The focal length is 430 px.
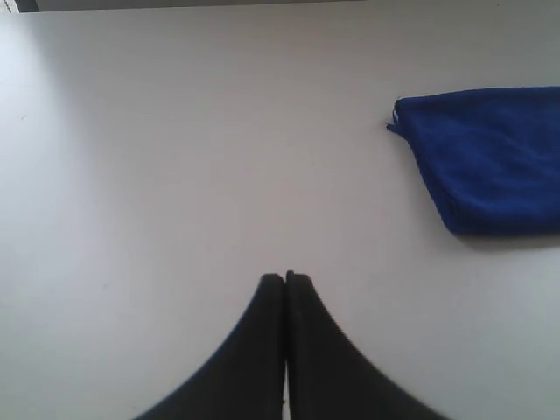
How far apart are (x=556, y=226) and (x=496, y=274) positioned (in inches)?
1.84

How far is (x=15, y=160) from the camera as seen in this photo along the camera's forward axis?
28.2 cm

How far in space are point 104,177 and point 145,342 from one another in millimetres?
120

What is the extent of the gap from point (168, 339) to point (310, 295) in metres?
0.108

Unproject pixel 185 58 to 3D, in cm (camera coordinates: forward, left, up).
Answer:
(39.0, 8.4, 11.9)

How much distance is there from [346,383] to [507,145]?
24.6 cm

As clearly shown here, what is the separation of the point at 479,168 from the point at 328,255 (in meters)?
0.109

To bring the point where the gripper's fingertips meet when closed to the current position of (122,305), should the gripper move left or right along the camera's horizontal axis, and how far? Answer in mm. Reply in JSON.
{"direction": "left", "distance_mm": 73}

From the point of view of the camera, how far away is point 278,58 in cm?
38.7

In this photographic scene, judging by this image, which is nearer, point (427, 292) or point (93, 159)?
point (427, 292)

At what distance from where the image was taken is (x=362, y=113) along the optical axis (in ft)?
1.031

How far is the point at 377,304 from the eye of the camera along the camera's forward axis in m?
0.197

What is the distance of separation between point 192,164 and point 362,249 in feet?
0.392

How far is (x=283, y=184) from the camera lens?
10.10 inches

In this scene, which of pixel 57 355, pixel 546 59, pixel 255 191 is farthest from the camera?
pixel 546 59

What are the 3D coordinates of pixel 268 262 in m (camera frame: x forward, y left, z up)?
(0.213, 0.005, -0.036)

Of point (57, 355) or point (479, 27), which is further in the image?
point (479, 27)

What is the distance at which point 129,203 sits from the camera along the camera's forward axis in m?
0.248

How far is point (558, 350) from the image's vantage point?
0.587 feet

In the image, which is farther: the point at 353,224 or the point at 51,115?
the point at 51,115

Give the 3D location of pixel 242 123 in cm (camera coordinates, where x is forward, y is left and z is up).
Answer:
(30.7, 2.5, 4.8)

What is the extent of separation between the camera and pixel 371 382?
69 millimetres

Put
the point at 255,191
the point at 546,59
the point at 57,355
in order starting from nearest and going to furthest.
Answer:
the point at 57,355, the point at 255,191, the point at 546,59

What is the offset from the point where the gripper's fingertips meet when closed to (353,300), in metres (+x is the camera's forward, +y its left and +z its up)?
(0.078, -0.032, -0.019)

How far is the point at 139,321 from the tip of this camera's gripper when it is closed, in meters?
0.099

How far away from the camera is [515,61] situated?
1.227 ft

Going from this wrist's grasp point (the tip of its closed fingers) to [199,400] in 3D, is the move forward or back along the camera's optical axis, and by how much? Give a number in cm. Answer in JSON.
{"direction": "back", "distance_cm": 5.6}
